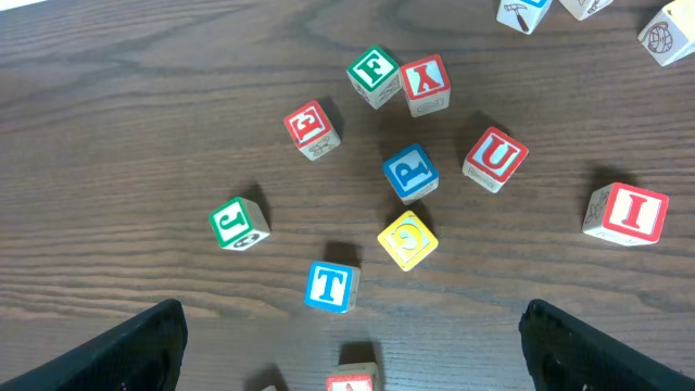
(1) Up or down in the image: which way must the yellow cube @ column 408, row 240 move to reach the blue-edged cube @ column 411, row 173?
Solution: up
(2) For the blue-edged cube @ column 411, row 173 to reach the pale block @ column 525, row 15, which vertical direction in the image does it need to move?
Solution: up
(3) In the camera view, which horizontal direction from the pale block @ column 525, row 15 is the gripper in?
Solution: left
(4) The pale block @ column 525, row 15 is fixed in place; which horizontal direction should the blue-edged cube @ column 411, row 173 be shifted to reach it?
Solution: right
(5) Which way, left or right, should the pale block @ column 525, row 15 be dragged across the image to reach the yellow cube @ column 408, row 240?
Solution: left
